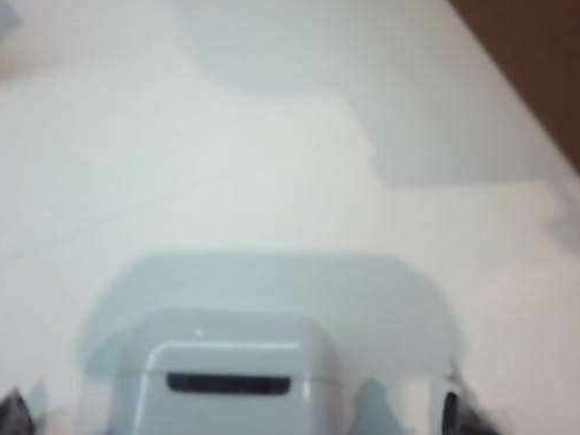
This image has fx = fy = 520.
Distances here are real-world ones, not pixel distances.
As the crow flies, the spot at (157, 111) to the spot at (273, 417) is 0.09m.
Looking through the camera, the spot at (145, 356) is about 0.10m away.
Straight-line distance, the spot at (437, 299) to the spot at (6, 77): 0.13m.
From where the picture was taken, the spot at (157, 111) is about 0.14m away.
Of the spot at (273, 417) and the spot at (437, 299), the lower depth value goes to the spot at (273, 417).
